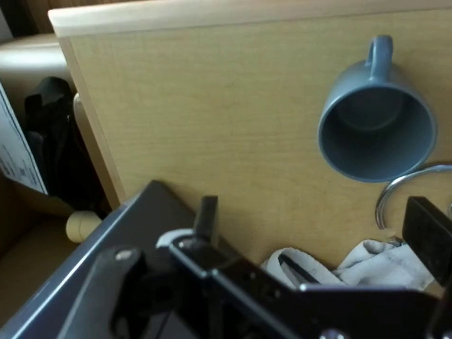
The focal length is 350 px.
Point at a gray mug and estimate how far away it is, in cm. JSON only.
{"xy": [377, 127], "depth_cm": 35.6}
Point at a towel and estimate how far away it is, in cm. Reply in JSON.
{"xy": [382, 264], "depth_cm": 43.5}
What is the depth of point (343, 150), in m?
0.32
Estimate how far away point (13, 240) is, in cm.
101.0
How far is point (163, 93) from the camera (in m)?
0.40
